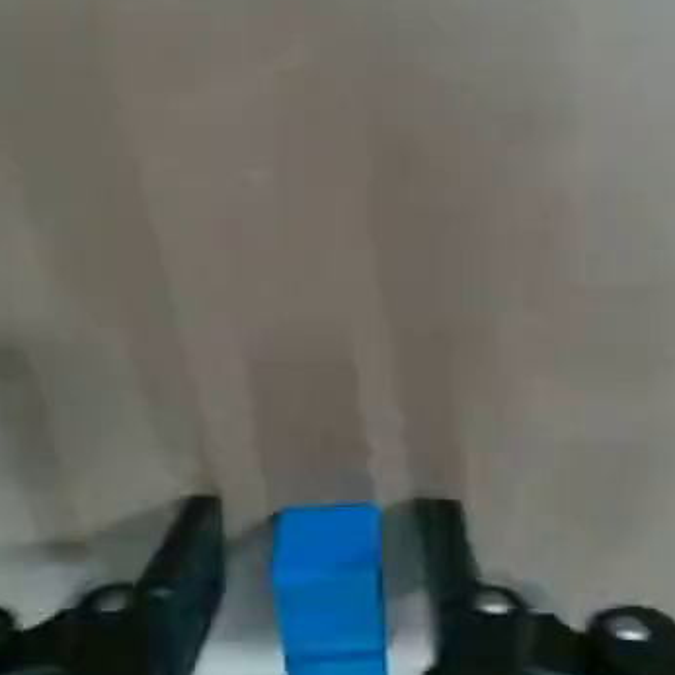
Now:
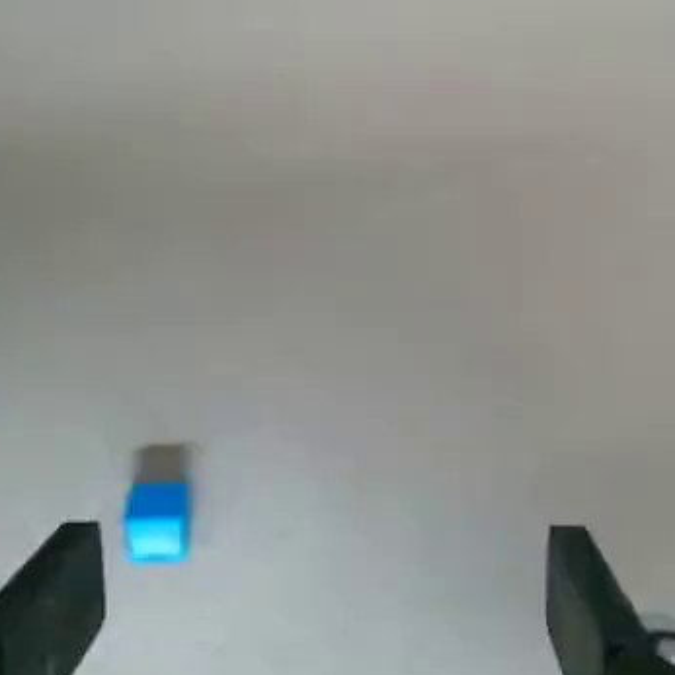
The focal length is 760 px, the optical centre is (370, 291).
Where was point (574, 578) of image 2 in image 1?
on the gripper
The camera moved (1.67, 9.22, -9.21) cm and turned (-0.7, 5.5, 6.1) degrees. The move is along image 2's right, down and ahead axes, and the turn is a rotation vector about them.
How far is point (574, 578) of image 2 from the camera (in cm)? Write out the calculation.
Match in image 1: it moves with the camera, so can't triangulate
Estimated depth: about 11.8 cm
